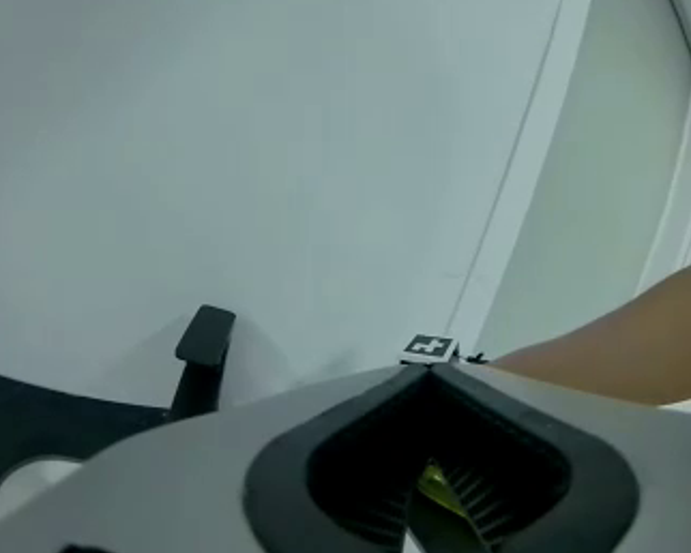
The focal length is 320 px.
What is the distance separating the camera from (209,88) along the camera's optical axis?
0.311 m

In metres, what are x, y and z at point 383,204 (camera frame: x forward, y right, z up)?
(0.434, 0.050, 0.098)

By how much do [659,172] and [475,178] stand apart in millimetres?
1584

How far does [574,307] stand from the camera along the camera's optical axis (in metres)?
1.107

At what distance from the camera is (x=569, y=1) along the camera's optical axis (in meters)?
0.382

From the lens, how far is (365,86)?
0.360 m

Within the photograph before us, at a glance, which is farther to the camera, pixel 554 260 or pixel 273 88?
pixel 554 260

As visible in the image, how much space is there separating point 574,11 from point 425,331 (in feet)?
2.305

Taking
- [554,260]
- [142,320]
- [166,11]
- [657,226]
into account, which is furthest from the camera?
[657,226]

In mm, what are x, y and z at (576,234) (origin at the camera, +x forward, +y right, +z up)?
(928, 788, 119)

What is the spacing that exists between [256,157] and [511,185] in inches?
16.64

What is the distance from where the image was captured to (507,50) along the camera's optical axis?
1.289ft

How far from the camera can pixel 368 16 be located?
1.052 ft

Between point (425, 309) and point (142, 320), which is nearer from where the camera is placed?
point (142, 320)

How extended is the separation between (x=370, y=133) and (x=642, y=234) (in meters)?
1.718

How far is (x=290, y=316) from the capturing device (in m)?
0.453

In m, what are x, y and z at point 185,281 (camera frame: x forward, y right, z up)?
(0.388, -0.190, -0.011)

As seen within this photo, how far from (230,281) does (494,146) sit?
0.441 m

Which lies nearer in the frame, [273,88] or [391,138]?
[273,88]

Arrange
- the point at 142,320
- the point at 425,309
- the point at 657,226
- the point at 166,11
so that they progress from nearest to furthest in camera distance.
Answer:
the point at 166,11 < the point at 142,320 < the point at 425,309 < the point at 657,226

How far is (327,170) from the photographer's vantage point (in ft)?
1.281

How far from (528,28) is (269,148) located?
0.480 m

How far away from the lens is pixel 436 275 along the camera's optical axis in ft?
1.696
